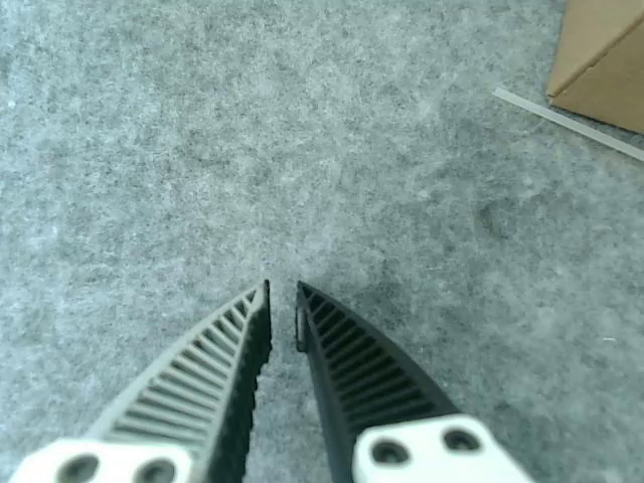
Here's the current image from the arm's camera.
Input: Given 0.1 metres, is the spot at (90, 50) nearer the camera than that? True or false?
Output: false
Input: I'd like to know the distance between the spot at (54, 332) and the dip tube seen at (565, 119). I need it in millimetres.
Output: about 179 millimetres
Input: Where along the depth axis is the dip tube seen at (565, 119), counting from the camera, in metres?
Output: about 0.156 metres
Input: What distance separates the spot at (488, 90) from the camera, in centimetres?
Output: about 15.6 centimetres
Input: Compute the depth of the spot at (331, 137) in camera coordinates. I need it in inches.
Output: about 5.9 inches
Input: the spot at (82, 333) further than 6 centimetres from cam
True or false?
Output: true
